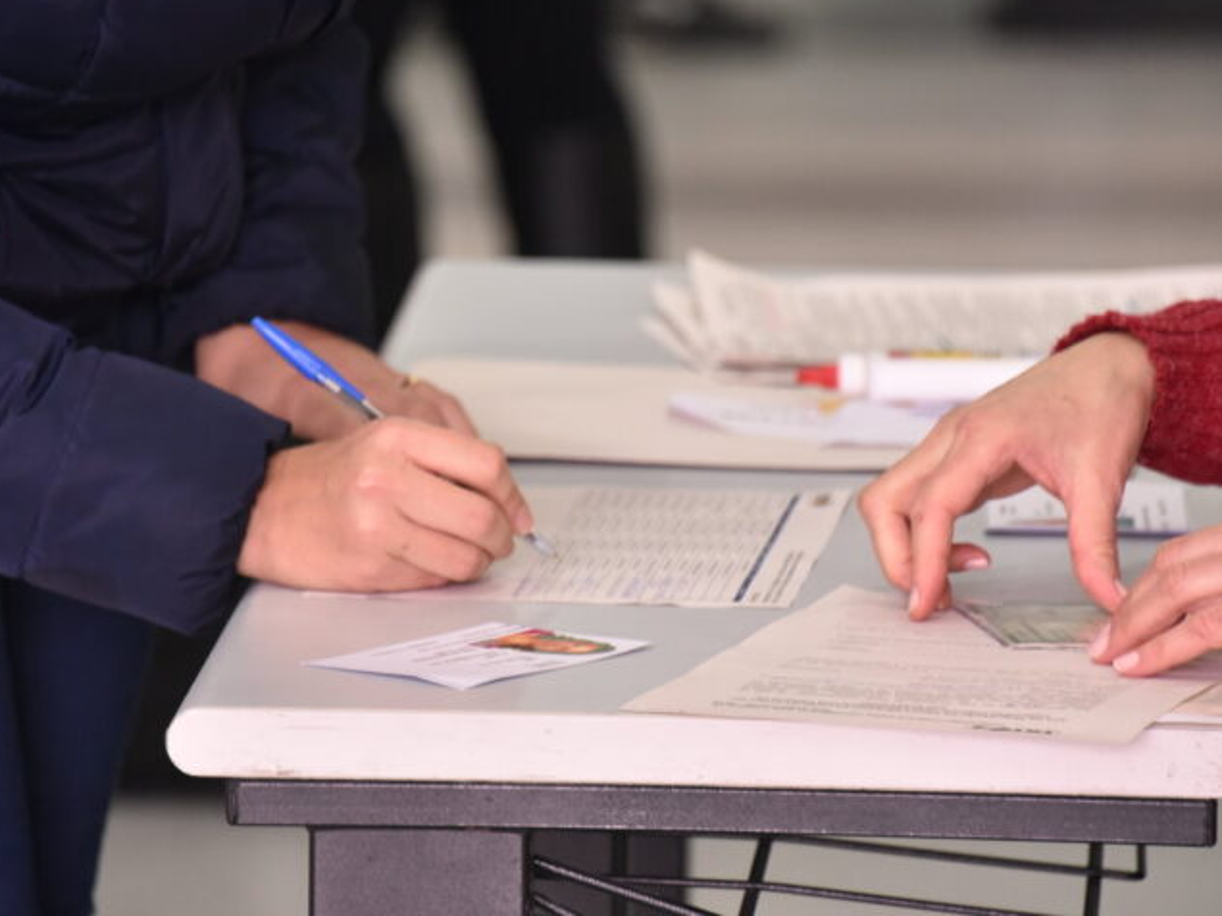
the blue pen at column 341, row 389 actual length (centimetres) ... 16
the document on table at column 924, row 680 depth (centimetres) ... 128
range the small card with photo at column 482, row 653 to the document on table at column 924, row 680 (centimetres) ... 16
